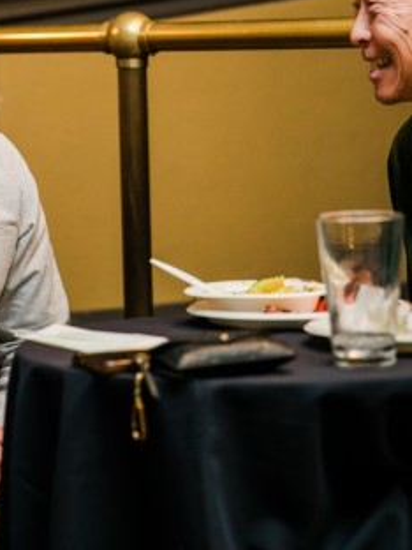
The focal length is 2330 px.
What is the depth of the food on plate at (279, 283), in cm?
314.4
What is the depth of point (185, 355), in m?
2.56
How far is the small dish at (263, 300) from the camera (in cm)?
303.2
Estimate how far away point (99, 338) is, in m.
2.82
